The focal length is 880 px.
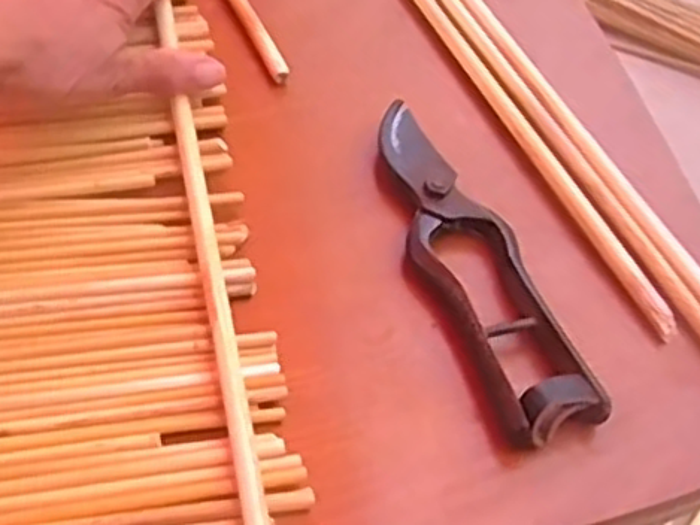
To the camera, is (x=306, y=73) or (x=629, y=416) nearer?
(x=629, y=416)

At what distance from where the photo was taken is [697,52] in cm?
109.4

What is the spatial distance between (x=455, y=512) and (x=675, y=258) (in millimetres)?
171

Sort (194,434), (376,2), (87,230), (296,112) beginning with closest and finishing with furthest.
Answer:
1. (194,434)
2. (87,230)
3. (296,112)
4. (376,2)

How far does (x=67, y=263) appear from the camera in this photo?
1.309 feet

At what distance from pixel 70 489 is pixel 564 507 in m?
0.193

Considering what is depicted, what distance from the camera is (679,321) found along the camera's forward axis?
15.95 inches

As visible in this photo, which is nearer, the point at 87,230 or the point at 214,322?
the point at 214,322

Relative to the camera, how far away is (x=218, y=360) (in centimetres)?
36.4

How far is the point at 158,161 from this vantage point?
1.435ft

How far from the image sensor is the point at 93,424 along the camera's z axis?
13.84 inches

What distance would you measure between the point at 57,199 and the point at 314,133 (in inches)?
5.43

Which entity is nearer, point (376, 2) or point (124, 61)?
point (124, 61)

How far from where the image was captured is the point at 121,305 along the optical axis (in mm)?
387

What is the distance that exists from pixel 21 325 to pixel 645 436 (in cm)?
26.9

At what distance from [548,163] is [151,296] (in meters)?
0.214

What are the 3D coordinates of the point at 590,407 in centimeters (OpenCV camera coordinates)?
(9.7, 5.9, 36.2)

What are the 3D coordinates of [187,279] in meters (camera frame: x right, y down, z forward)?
(-0.074, 0.008, 0.395)

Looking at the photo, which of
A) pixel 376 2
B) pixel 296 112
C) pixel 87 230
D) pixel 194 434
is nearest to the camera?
pixel 194 434

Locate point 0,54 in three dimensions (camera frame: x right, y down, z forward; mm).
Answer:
(-146, -87, 360)

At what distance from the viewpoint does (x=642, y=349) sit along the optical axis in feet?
1.318

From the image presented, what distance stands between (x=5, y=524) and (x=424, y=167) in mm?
247

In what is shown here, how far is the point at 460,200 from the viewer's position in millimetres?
424
